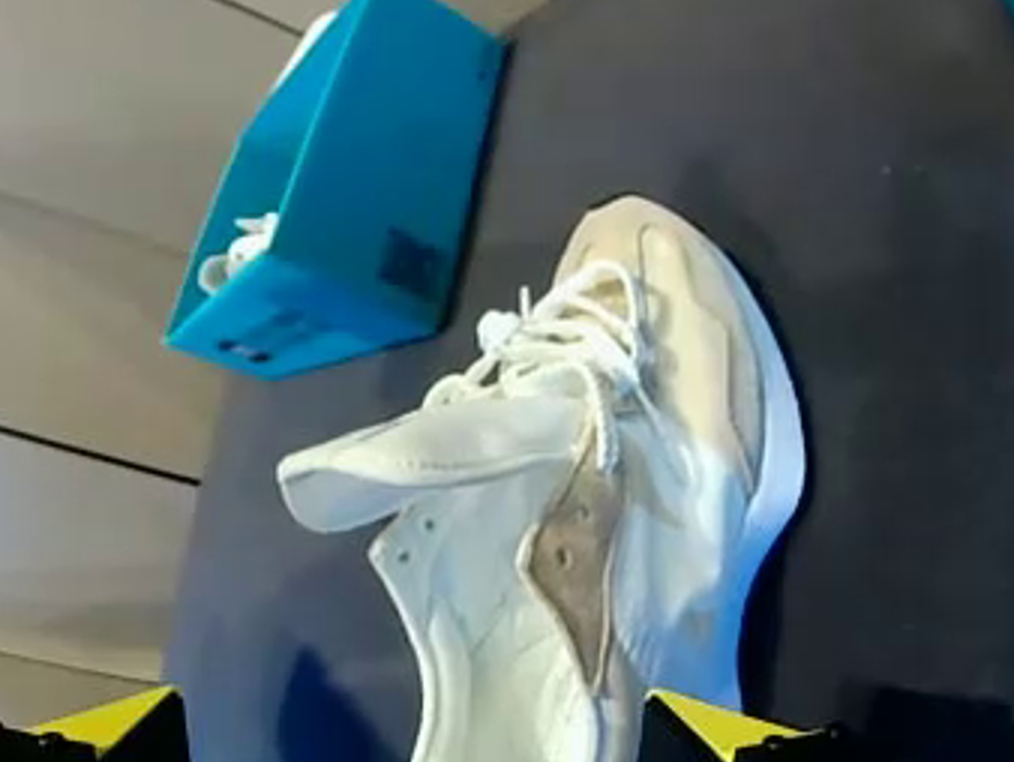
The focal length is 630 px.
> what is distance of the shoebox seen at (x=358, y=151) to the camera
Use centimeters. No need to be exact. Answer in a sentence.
The estimated depth of the shoebox seen at (x=358, y=151) from the camera is 40 cm.
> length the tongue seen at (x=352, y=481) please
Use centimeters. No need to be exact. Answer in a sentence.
The overall length of the tongue seen at (x=352, y=481) works out to 9 cm.
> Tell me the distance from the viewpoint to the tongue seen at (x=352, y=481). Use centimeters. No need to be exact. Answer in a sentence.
The tongue seen at (x=352, y=481) appears at a camera distance of 16 cm.
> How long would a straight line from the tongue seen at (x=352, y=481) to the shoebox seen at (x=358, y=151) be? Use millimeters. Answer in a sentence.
From the tongue seen at (x=352, y=481) to the shoebox seen at (x=358, y=151) it is 332 mm.
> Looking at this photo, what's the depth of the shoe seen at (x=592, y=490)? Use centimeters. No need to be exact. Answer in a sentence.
The range from the camera to the shoe seen at (x=592, y=490) is 17 cm.
